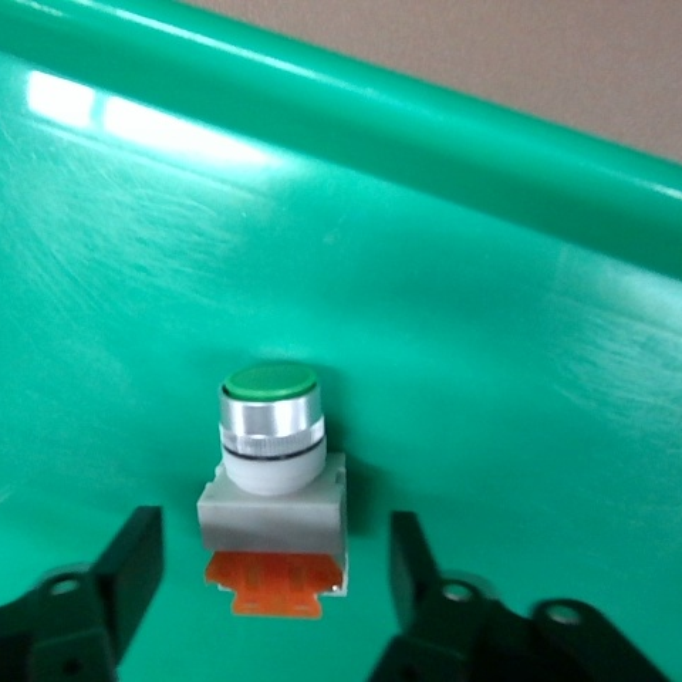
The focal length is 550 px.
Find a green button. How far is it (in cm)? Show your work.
Location: (272, 382)
Edge pixels: (225, 387), (315, 377)
Apparent span = √((315 − 225)² + (387 − 377)²) = 91 px
True span ≈ 2.4 cm
Depth = focal length × true span ÷ apparent span = 550 × 2.4 ÷ 91 = 14.5 cm
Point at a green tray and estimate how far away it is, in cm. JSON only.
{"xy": [121, 202], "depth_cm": 15.2}
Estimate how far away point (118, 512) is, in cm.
18.0
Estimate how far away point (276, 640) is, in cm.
18.8
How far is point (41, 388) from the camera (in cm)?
17.0
